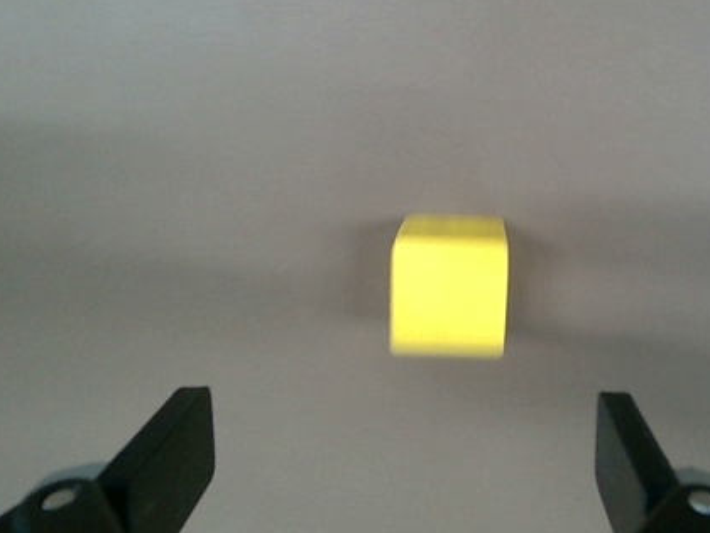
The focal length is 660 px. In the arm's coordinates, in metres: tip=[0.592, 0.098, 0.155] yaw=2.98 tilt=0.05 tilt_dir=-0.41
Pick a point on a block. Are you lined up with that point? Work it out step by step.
Block: pixel (450, 288)
Where the gripper would land: (438, 282)
Error right in the image ≈ 0.006 m
Error up in the image ≈ -0.003 m
Image right, in the arm's axes = (cos(yaw), sin(yaw)) = (cos(2.98), sin(2.98)) = (-0.987, 0.161)
Image up, in the arm's axes = (-sin(yaw), cos(yaw)) = (-0.161, -0.987)
Move = error right · image right + error up · image up = 0.006 · (-0.987, 0.161) + (-0.003) · (-0.161, -0.987) = (-0.005, 0.004) m
Target = tip + move = (0.592, 0.098) + (-0.005, 0.004) = (0.587, 0.102) m
Distance to move = √((-0.005)² + 0.004²) = 0.006 m
Lined up (within 0.02 m)? 0.006 < 0.02, so yes
